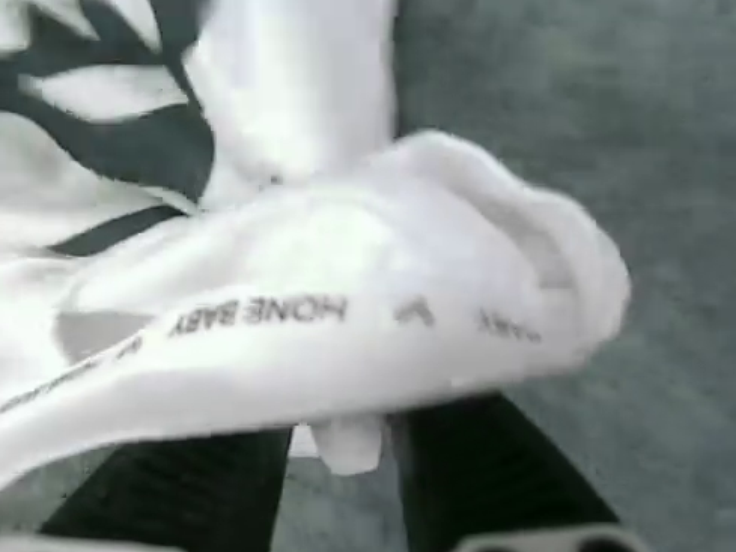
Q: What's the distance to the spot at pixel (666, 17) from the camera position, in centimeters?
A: Roughly 15.8 cm from the viewpoint.
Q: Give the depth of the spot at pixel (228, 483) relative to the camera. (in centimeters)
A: It's roughly 9.3 cm from the lens.
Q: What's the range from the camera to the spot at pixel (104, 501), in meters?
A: Roughly 0.086 m.
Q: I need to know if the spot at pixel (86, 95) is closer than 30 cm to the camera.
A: Yes.
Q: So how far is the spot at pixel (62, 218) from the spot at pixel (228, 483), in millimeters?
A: They're about 92 mm apart.
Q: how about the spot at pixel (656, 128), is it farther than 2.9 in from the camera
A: Yes.
